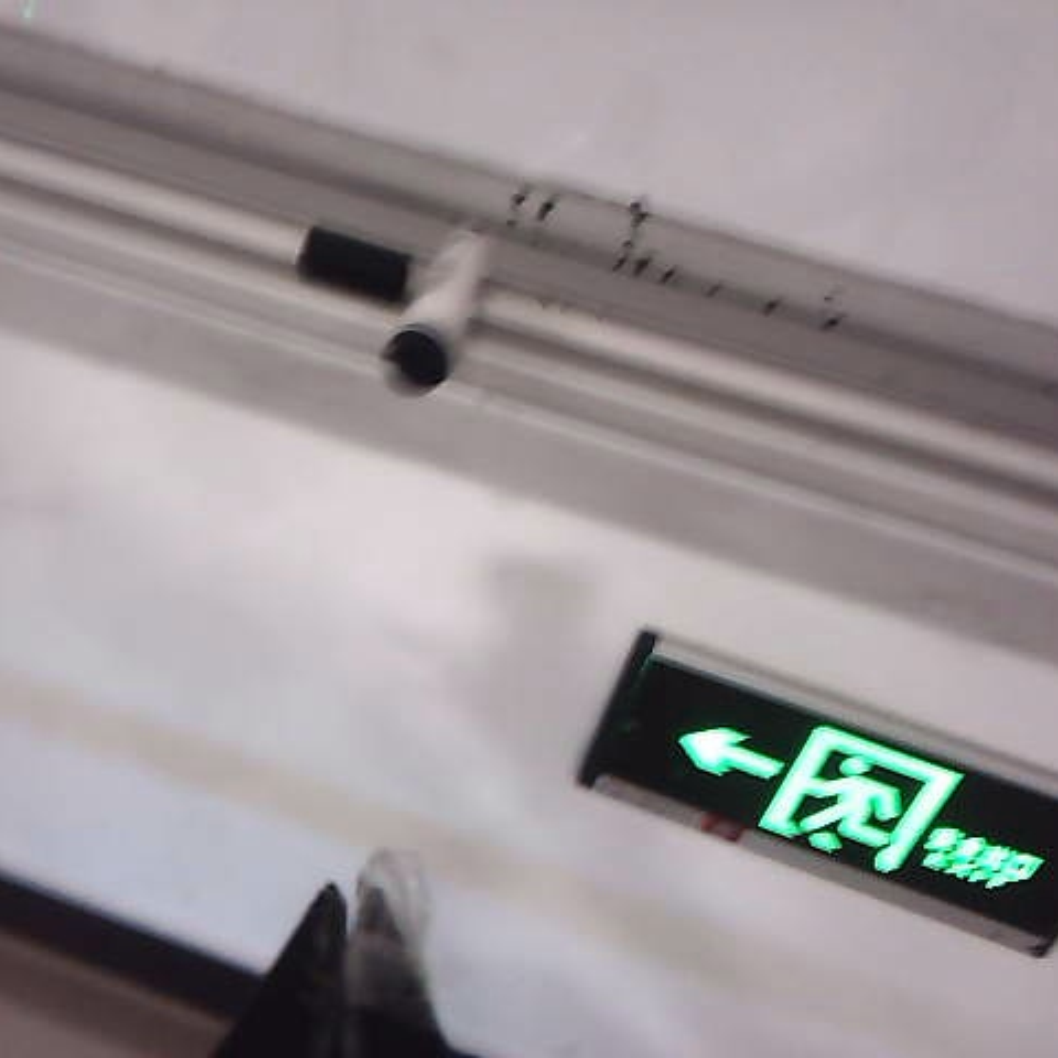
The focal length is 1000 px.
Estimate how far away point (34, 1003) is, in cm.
110.9
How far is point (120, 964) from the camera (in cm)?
100.2
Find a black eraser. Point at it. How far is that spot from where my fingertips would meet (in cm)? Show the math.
Where the fingertips would meet: at (337, 916), depth ≈ 9.6 cm
Black eraser: at (338, 258), depth ≈ 30.7 cm
Ahead = object depth − fingertip depth = 30.7 − 9.6 = 21.1 cm
Right of the fingertips ≈ -2.0 cm
Down from the fingertips ≈ -11.9 cm
Total distance = √(ahead² + right² + down²) = √(21.1² + (-2.0)² + (-11.9)²) = 24.3 cm
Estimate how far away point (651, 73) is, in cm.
28.9
